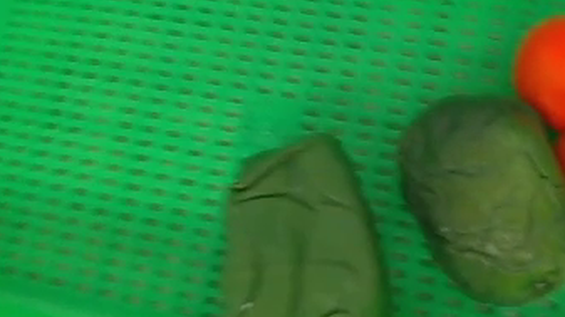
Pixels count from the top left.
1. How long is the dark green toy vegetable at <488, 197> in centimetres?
7.1 cm
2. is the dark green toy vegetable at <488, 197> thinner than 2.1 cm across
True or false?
False
